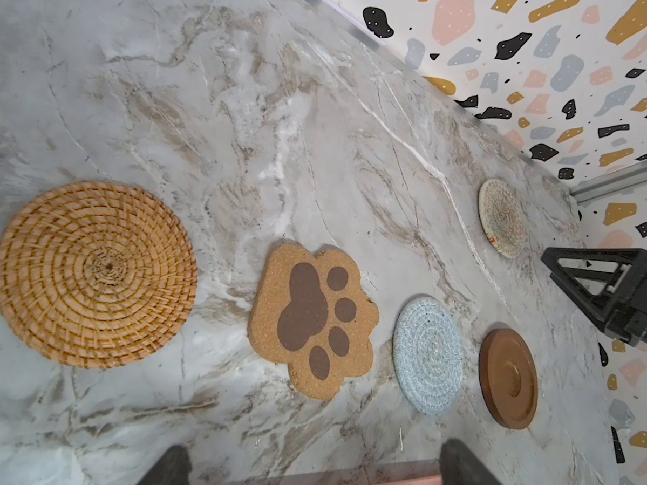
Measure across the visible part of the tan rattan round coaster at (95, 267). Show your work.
Real size ~ 10.4 cm
Edge pixels: (89, 367), (100, 182)
Size in pixels = sqrt((100 - 89)**2 + (367 - 182)**2) = 185 px
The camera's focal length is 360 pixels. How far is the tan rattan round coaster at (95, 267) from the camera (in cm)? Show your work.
Depth = focal length * real size / size in pixels = 360 * 10.4 / 185 = 20.2 cm
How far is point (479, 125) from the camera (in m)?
0.56
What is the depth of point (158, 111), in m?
0.26
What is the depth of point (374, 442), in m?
0.31
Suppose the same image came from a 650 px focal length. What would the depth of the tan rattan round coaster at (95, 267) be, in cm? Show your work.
Depth = focal length * real size / size in pixels = 650 * 10.4 / 185 = 36.5 cm
